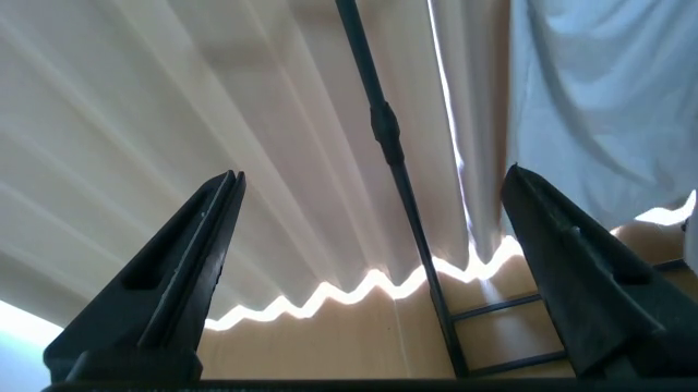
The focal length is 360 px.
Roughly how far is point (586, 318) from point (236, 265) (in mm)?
1076

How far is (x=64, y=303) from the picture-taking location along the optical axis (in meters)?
1.181

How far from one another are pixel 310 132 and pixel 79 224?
0.646 m

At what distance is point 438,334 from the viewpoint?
1.079 metres

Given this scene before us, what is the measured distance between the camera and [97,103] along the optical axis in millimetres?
673

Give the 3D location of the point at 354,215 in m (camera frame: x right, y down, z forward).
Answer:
(0.031, 0.055, 1.011)

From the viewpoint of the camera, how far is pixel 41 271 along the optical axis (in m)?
1.058

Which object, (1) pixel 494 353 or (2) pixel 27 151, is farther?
(1) pixel 494 353

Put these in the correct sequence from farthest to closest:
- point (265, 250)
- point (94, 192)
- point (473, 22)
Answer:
point (265, 250) > point (94, 192) > point (473, 22)

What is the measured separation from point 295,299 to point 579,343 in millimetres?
1236

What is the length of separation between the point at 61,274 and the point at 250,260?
57.7 centimetres

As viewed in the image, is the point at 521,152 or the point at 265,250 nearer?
the point at 521,152

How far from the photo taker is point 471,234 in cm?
108.4

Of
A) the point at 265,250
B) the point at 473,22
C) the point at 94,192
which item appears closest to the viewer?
the point at 473,22

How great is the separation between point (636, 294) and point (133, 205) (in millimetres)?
970

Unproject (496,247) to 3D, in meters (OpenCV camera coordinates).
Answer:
(0.478, 0.164, 1.116)

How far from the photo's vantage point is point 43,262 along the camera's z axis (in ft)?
3.343

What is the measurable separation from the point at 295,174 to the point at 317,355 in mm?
658

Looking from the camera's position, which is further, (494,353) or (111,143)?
(494,353)

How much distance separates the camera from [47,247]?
3.168 feet

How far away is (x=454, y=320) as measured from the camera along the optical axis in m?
1.082

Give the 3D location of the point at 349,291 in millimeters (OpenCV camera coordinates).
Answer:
(19, 339, 1264)

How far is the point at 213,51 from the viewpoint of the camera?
62.8cm
